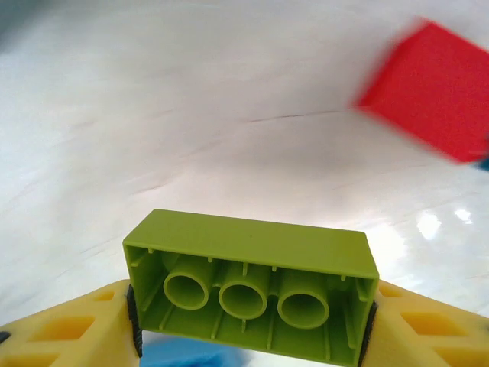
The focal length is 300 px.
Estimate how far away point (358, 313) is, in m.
0.076
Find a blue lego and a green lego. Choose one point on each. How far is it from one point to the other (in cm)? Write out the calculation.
Blue lego: pixel (179, 352), depth ~ 15.9 cm
Green lego: pixel (287, 290), depth ~ 7.3 cm
Difference across the image ~ 7.7 cm
Depth difference = 15.9 - 7.3 = 8.6 cm
Distance = sqrt(difference across the image**2 + depth difference**2) = sqrt(7.7**2 + 8.6**2) = 11.5 cm
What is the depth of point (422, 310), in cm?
7.0
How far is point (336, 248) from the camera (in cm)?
7.3
